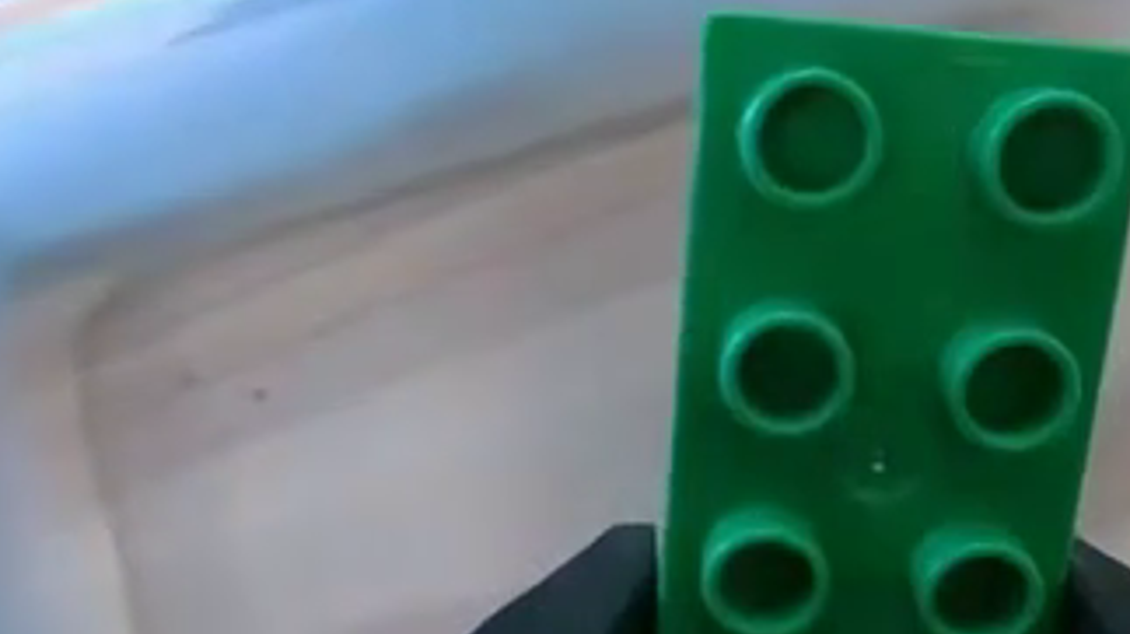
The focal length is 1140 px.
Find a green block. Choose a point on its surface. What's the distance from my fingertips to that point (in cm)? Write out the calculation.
Where the fingertips would meet: pixel (840, 583), depth ≈ 11.0 cm
Green block: pixel (918, 159), depth ≈ 8.0 cm
Forward = object depth − fingertip depth = 8.0 − 11.0 = -3.0 cm
Right of the fingertips ≈ 0.3 cm
Down from the fingertips ≈ -3.5 cm
Distance = √(forward² + right² + down²) = √((-3.0)² + 0.3² + (-3.5)²) = 4.6 cm
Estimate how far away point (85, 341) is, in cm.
17.9
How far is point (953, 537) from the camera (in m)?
0.085
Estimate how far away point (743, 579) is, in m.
0.086
